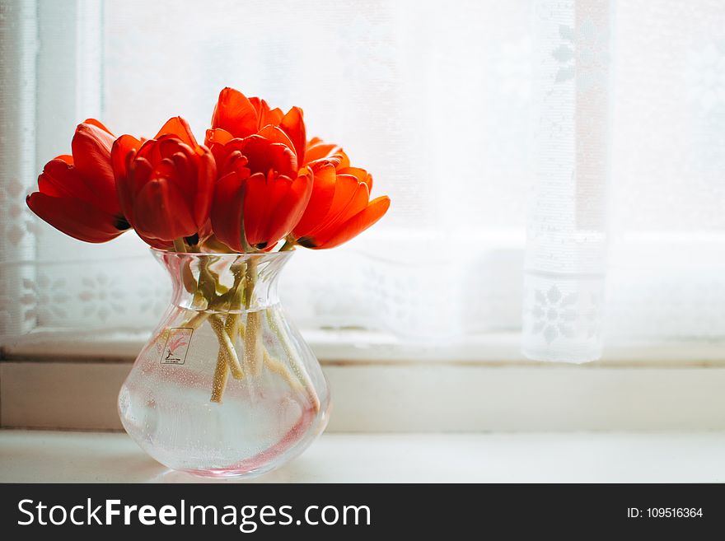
depth of the vase neck
Use mm. Leave out the unit.
638

Depth to the spot at (579, 386), please. Use mm. Leave out the unit.
780

Quick check: how far is the spot at (579, 386) from the vase rim near (224, 254) (mm)? Leave out the unit.
292

Work out how far the vase rim is from the camera's viewpoint. Use mm. Leave out the unit.
625

Need depth of the bouquet of red tulips from the camera. Use mm. Leave out the unit.
591

What's the distance from my viewpoint to the green stem in water near (252, 323) (mm)? Leave out the unit.
642

Tell me the distance from the viewpoint to the red tulip near (166, 183). Use mm. Leave out the unit.
578

Which has the lower depth value, the spot at (703, 197) or the clear glass vase?
clear glass vase

